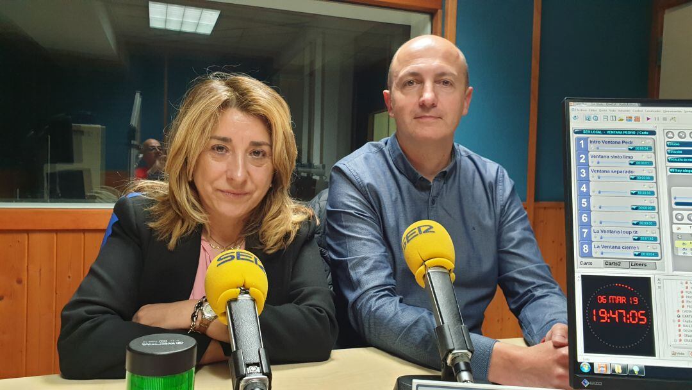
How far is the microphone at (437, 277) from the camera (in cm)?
73.2
